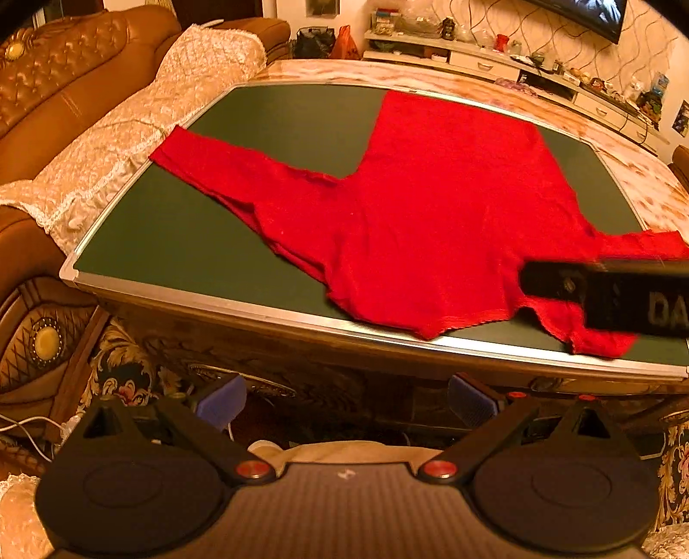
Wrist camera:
Input: For this image, determine the depth of the marble-patterned table at pixel x=327, y=70. Answer in meters.
Output: Approximately 0.705 metres
Input: How far does point x=569, y=103 lie from the point of view of this shot? Answer in meters.
Output: Approximately 1.467 metres
Input: Between point x=129, y=98 and point x=204, y=299, which is nearer the lens?
Output: Point x=204, y=299
